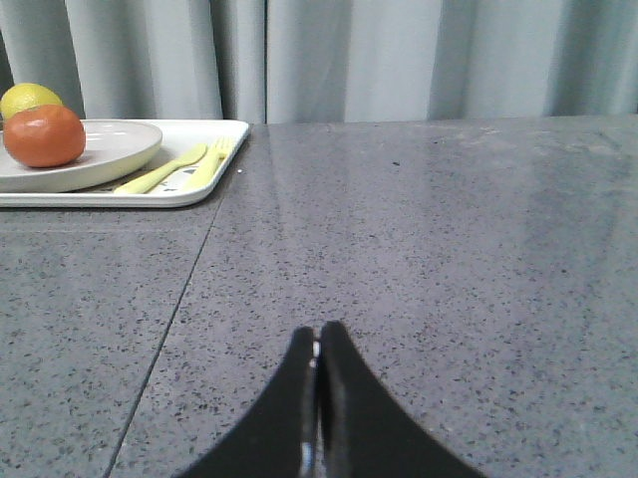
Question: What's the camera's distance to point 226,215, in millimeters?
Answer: 401 mm.

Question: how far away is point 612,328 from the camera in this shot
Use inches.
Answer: 10.3 in.

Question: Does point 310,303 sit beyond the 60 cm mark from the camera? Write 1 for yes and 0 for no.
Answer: 0

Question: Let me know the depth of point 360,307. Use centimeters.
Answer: 28.1 cm.

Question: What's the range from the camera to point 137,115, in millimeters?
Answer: 714 mm.

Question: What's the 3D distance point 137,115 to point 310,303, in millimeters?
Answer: 540 mm.

